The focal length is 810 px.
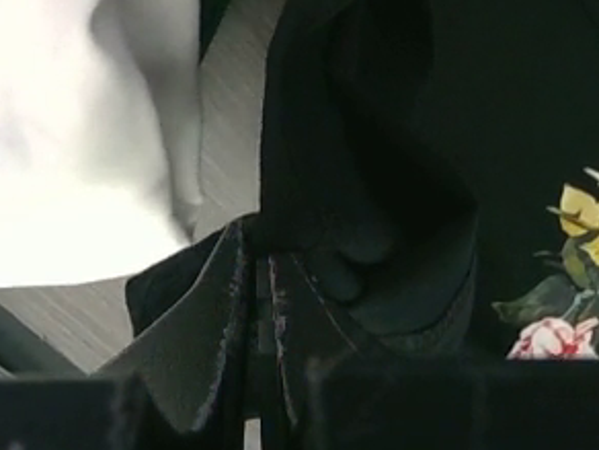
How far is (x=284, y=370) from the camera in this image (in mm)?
87

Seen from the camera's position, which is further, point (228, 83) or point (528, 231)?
point (528, 231)

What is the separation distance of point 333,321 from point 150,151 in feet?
0.396

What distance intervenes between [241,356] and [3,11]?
12.0 centimetres

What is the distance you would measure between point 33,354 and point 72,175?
0.187 m

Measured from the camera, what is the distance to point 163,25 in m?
0.216

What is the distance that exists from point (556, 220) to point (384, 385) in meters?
0.341

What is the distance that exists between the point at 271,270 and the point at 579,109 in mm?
244

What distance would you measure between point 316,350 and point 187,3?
149 millimetres

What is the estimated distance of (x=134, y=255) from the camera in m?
0.250

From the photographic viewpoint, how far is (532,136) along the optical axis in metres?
0.332

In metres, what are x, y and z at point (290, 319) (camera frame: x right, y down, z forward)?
(-0.001, 0.011, 0.102)

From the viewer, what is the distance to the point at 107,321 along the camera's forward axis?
1.183 feet

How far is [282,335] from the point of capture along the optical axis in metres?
0.096

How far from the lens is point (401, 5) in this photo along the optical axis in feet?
0.921

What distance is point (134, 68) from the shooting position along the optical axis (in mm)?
198

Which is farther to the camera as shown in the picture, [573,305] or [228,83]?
[573,305]

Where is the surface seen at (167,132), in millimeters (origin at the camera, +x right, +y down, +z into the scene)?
(-39, -27, 237)

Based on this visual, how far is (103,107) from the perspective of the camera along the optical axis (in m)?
0.195

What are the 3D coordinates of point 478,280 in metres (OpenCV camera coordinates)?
(0.081, 0.024, 0.369)
